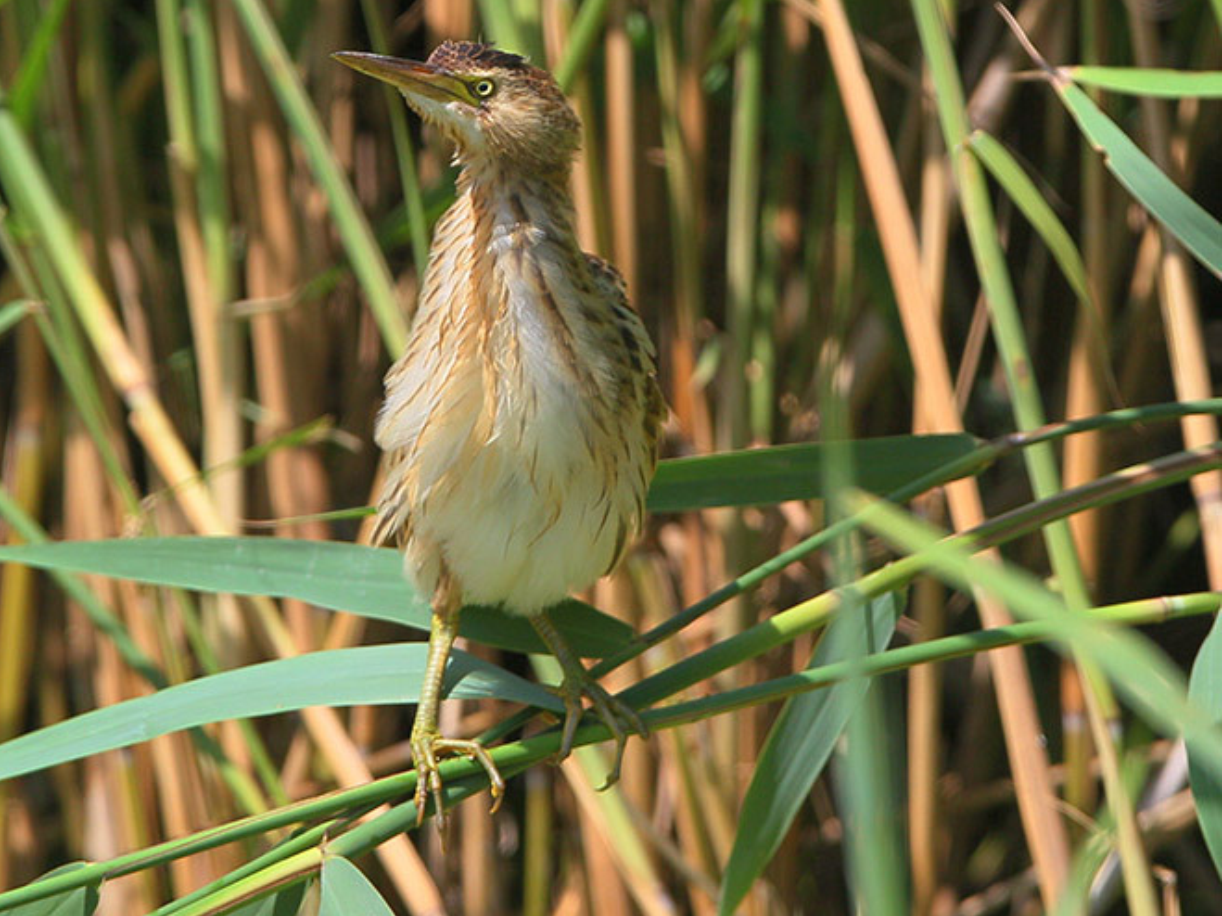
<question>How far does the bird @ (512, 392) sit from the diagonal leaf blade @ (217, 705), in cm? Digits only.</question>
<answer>18.7</answer>
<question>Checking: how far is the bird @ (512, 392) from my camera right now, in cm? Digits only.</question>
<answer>104.0</answer>
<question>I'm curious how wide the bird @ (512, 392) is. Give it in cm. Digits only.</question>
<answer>10.2</answer>
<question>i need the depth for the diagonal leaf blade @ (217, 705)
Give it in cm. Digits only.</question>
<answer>93.0</answer>
